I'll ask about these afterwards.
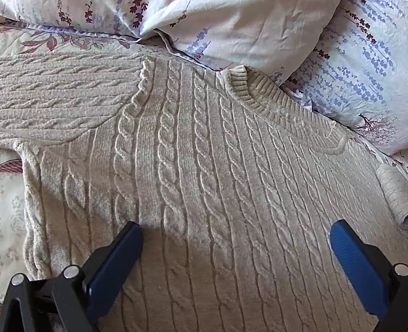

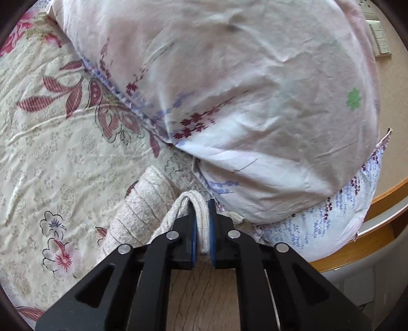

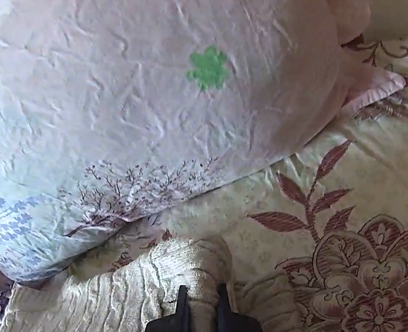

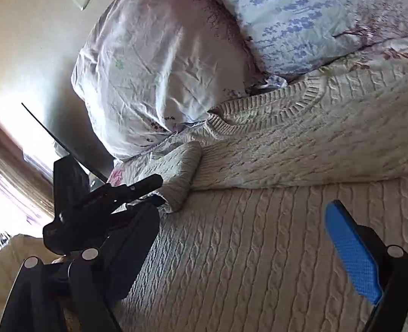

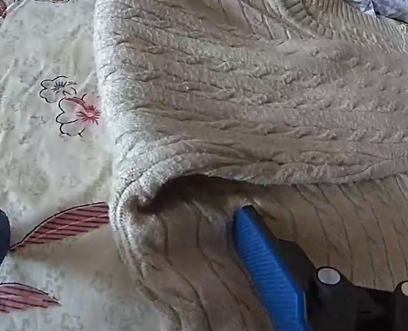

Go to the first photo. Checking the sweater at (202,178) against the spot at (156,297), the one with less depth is the spot at (156,297).
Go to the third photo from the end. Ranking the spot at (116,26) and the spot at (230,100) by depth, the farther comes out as the spot at (230,100).
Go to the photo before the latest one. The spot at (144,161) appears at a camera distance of 58.8 cm.
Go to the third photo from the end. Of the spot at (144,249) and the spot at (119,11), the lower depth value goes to the spot at (119,11).
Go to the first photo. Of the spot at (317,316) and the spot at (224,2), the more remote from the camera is the spot at (224,2).
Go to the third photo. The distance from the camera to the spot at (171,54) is 14.5 cm.
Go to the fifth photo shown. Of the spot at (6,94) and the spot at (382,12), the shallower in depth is the spot at (6,94).
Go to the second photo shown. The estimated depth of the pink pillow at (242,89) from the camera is 9.7 cm.
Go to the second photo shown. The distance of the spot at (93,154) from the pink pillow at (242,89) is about 12.0 cm.
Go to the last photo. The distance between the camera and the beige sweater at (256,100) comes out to 16.4 cm.
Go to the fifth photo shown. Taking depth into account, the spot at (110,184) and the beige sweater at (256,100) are 8.5 cm apart.
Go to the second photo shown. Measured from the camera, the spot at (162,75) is 9.5 cm away.
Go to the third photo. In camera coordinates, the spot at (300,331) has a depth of 13.8 cm.
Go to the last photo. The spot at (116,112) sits 12.4 cm from the camera.
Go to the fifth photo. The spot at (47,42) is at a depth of 16.4 cm.
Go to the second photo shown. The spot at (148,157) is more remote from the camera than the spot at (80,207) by 6.1 cm.
